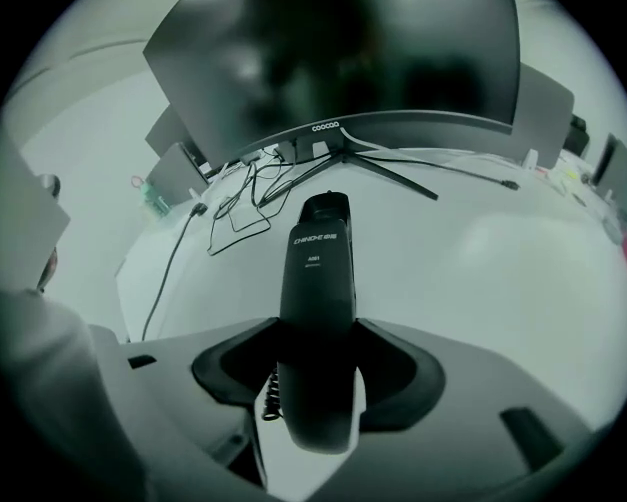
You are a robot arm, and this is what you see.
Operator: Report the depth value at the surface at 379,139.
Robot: 28.7 cm
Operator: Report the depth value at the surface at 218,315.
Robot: 18.1 cm
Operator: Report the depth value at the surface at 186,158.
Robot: 43.2 cm
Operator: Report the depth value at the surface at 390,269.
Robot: 15.4 cm
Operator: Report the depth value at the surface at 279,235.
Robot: 23.7 cm
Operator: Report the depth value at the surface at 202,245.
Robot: 30.6 cm
